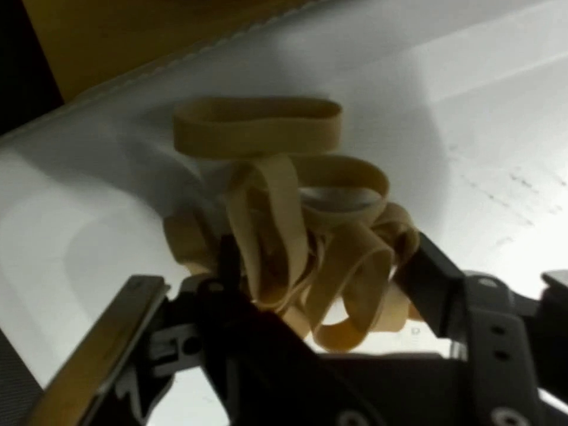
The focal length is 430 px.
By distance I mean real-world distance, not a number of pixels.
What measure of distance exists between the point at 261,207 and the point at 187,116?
4.0 centimetres

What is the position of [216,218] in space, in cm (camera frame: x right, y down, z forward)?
(-2.7, 0.2, 17.4)

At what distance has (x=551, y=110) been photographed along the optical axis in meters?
0.15

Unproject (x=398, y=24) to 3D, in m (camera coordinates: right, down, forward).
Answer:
(0.036, -0.059, 0.140)

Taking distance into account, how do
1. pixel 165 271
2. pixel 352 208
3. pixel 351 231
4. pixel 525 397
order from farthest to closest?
pixel 165 271, pixel 352 208, pixel 351 231, pixel 525 397

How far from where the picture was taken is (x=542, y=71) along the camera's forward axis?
14.7 centimetres

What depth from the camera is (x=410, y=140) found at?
15.8cm

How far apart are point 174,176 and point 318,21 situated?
0.08 m

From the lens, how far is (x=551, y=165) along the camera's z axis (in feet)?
0.53

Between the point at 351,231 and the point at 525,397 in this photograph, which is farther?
the point at 351,231

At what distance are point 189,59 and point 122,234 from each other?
7.7 cm

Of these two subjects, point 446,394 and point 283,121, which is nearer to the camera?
point 446,394

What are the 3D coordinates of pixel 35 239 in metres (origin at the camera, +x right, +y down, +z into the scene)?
(-0.107, 0.011, 0.179)

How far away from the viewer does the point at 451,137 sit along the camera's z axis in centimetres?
15.7

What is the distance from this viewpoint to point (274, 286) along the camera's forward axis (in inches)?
5.67

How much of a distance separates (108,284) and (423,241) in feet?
0.43

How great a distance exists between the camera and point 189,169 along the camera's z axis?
6.53 inches

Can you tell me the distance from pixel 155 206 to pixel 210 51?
64mm

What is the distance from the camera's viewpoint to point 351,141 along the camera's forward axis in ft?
0.52

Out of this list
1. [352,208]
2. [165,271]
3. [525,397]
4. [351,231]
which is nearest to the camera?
[525,397]

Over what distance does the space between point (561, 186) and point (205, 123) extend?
0.419ft

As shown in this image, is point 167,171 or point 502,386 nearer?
point 502,386

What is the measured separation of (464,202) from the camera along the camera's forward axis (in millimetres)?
167
